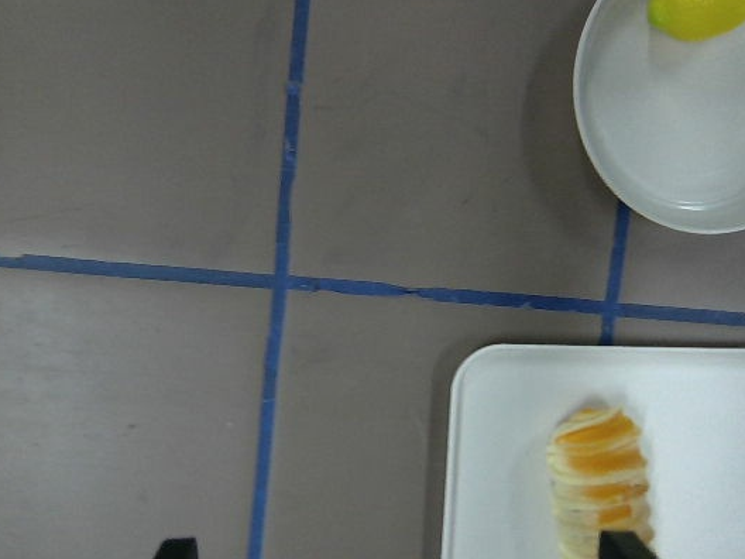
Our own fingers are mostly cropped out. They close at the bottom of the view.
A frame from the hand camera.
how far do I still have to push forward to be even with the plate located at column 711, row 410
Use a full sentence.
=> Projected onto the approach axis, the distance from the fingertips to the plate located at column 711, row 410 comes to 32.2 centimeters.
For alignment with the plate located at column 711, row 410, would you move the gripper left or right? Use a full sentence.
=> To bring the tool in line with the plate located at column 711, row 410, nudge it right.
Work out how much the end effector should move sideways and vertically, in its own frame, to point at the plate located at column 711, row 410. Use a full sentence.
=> To center the plate located at column 711, row 410 on the tool axis, the gripper moves 25.8 centimeters right and 5.1 centimeters down.
